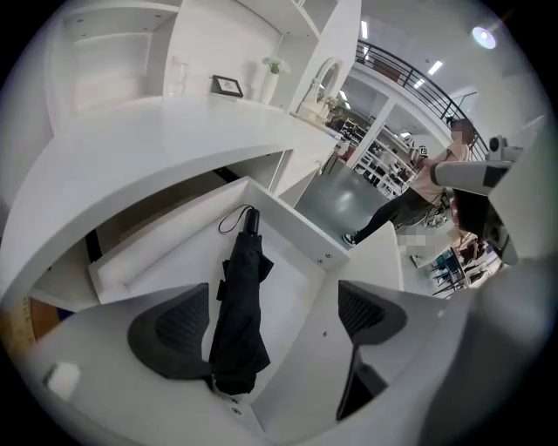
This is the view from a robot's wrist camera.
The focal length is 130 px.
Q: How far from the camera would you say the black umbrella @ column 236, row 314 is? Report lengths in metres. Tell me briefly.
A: The camera is separated from the black umbrella @ column 236, row 314 by 0.145 metres.
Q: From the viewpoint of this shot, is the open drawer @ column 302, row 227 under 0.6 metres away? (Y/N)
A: Y.
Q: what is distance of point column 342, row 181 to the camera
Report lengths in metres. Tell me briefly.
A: Point column 342, row 181 lies at roughly 2.484 metres from the camera.
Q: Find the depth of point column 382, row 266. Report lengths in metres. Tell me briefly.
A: In this image, the depth of point column 382, row 266 is roughly 0.151 metres.
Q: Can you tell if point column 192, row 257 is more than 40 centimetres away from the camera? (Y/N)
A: N.
